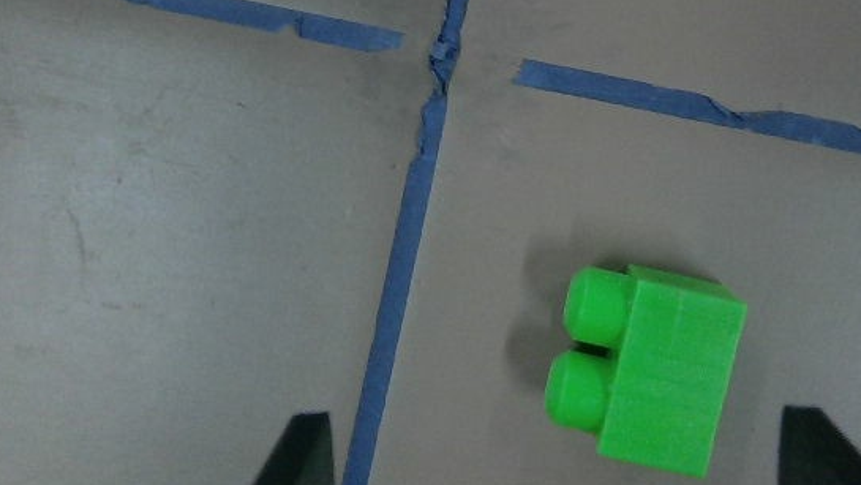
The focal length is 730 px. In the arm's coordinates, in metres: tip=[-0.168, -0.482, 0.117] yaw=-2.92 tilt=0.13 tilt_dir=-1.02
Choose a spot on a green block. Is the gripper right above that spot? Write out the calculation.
Green block: at (650, 395)
Going straight down, the gripper lands at: (543, 317)
Error right in the image ≈ 0.035 m
Error up in the image ≈ -0.020 m
Image right, in the arm's axes = (cos(yaw), sin(yaw)) = (cos(-2.92), sin(-2.92)) = (-0.976, -0.220)
Image up, in the arm's axes = (-sin(yaw), cos(yaw)) = (0.220, -0.976)
Move = error right * image right + error up * image up = 0.035 * (-0.976, -0.220) + (-0.020) * (0.220, -0.976) = (-0.039, 0.012) m
Goal = tip + move = (-0.168, -0.482) + (-0.039, 0.012) = (-0.207, -0.470) m
Distance to move = sqrt((-0.039)^2 + 0.012^2) = 0.041 m
Lined up (within 0.02 m)? 0.041 >= 0.02, so no
